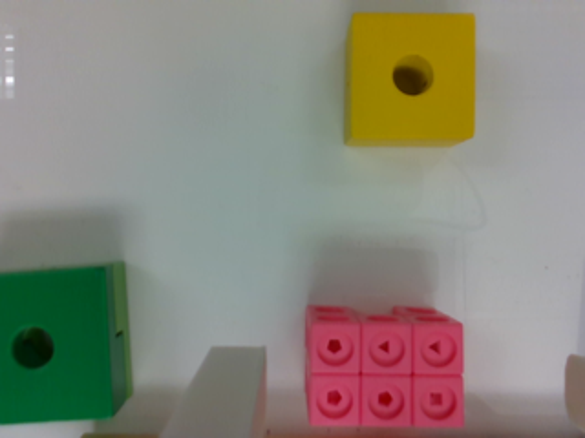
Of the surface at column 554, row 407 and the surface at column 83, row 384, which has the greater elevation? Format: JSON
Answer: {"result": "surface at column 83, row 384"}
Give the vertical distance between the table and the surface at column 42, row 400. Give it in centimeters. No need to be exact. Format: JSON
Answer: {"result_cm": 3}
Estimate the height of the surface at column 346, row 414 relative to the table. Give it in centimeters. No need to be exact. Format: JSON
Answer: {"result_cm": 4}
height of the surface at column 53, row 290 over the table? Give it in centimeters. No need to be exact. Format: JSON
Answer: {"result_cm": 3}
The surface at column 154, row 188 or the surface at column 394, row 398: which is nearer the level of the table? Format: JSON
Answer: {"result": "surface at column 154, row 188"}
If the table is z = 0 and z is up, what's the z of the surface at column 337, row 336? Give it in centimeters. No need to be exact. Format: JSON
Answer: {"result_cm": 3}
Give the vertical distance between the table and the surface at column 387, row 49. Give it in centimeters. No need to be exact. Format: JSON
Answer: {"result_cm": 3}
